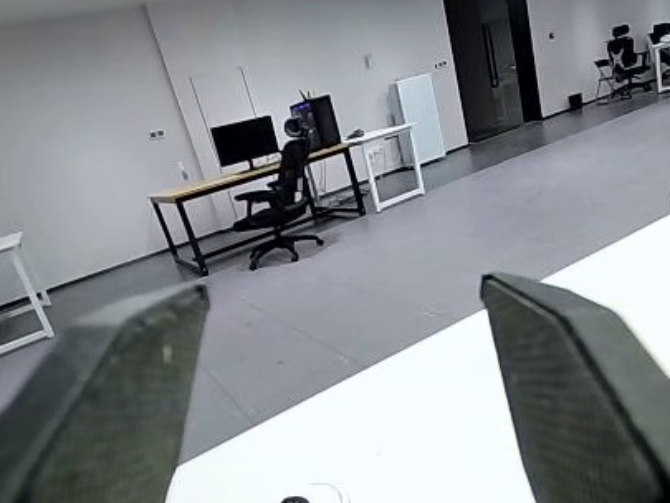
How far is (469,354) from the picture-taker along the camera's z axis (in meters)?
0.502

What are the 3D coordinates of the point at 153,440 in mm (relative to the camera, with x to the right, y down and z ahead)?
(-28, 29, 74)

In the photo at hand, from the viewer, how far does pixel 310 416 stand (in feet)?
1.481

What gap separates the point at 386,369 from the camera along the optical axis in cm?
50.5

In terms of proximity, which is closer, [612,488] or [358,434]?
[612,488]

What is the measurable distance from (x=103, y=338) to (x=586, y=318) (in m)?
0.066

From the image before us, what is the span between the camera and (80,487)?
5.6cm

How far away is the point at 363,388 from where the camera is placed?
48.2 centimetres

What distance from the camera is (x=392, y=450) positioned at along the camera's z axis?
1.269ft

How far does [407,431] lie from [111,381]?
38.0 centimetres

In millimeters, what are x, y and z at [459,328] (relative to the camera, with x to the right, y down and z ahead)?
(136, 85, 553)

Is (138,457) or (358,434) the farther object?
(358,434)

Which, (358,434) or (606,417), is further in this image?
(358,434)

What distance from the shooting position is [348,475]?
1.217 ft

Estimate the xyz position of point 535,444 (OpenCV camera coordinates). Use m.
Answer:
(0.032, 0.031, 0.081)

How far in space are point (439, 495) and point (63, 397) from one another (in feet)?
1.095

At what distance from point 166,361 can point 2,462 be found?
0.029 metres

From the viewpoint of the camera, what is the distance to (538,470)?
81 mm

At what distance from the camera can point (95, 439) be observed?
0.194 feet

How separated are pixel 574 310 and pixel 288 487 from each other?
1.151 feet
